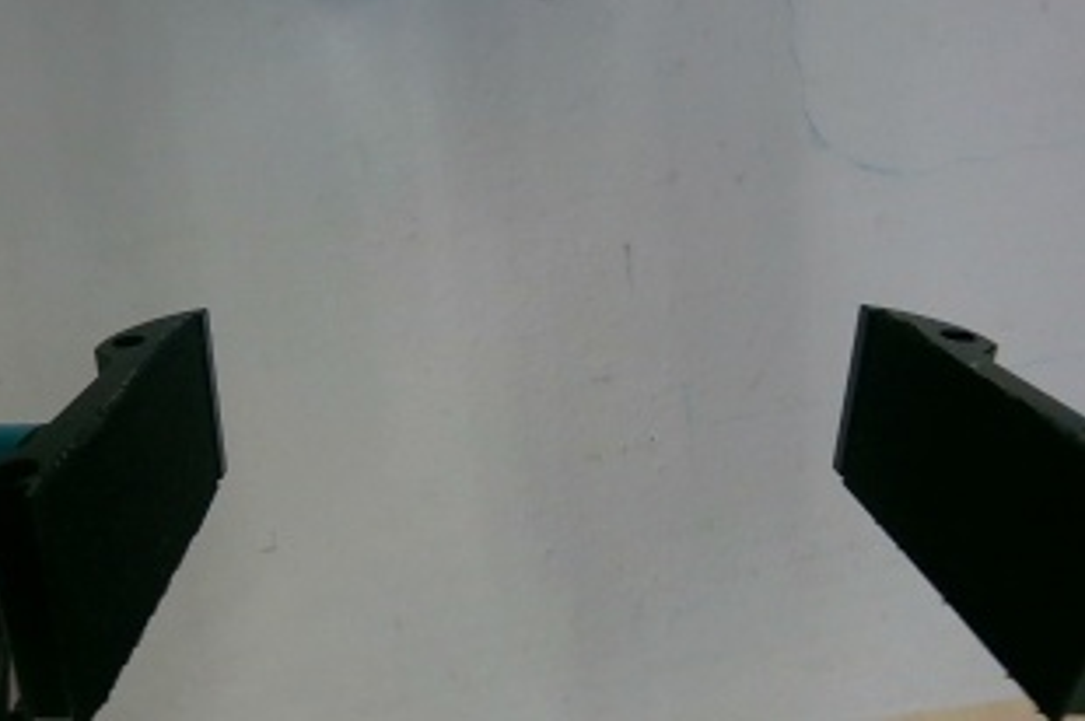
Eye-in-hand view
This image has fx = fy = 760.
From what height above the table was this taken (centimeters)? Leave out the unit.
25.1
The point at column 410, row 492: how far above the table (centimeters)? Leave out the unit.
0.0
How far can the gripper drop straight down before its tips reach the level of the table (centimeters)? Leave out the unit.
14.1
